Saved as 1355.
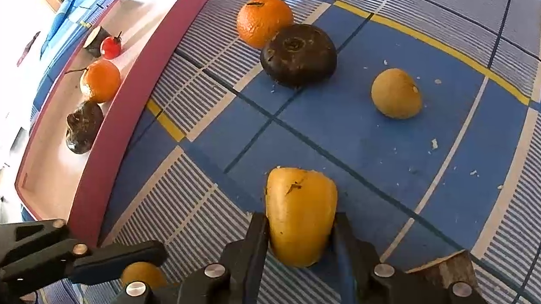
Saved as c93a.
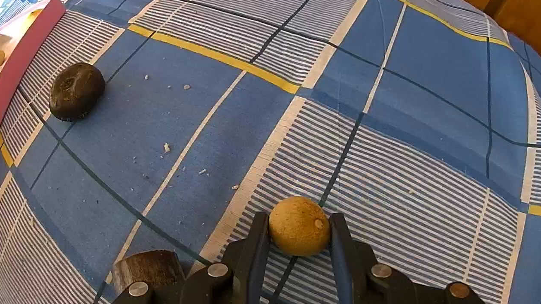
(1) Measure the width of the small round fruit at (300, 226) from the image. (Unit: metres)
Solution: 0.026 m.
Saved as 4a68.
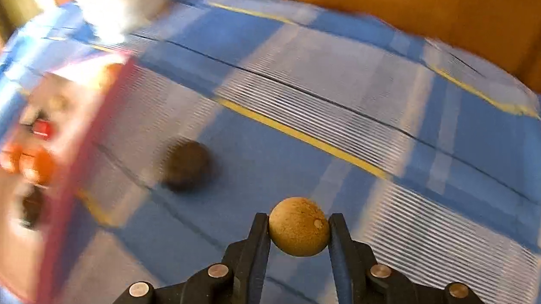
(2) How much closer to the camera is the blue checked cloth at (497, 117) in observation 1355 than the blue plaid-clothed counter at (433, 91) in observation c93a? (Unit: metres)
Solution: 0.041 m.
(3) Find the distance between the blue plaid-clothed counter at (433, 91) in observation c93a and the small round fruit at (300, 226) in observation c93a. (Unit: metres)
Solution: 0.134 m.
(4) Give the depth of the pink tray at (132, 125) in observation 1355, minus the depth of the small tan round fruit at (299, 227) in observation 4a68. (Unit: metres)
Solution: 0.067 m.
